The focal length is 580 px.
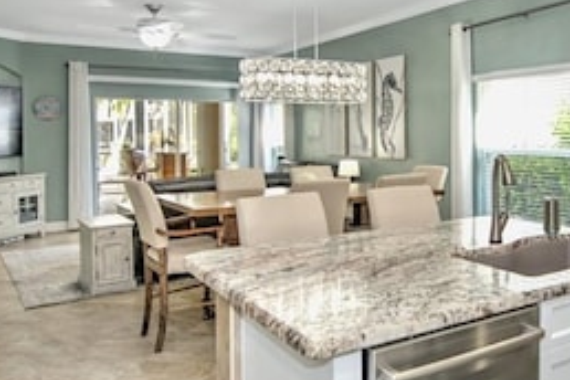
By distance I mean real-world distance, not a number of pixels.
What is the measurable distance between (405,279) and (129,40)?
7620 millimetres

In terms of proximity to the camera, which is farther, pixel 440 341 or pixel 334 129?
pixel 334 129

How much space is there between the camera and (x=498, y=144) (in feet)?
16.2

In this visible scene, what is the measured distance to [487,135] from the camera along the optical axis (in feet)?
16.6

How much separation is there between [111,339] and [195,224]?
114 cm

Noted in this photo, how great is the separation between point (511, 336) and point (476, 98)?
13.0 ft

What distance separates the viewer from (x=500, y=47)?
4717mm

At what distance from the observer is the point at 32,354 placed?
403 centimetres

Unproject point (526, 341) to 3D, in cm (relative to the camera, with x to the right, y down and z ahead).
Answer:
(67, 41, 153)

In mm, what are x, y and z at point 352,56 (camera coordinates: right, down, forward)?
(876, -1665, 7038)

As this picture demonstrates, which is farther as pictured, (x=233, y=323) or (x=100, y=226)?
(x=100, y=226)

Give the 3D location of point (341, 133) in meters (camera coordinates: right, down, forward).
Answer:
(0.77, -0.73, 7.34)

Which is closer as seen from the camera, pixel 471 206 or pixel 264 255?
pixel 264 255

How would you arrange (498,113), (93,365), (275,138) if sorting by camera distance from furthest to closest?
1. (275,138)
2. (498,113)
3. (93,365)

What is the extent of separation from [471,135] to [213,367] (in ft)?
9.80

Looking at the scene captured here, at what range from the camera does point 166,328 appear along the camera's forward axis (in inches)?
167

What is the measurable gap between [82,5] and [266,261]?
5.14 meters

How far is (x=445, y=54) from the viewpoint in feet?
17.8

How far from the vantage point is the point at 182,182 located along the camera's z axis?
246 inches

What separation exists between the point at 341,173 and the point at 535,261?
4.36m

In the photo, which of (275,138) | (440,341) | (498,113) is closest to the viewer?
(440,341)

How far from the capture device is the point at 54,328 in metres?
4.53

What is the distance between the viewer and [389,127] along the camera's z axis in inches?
249
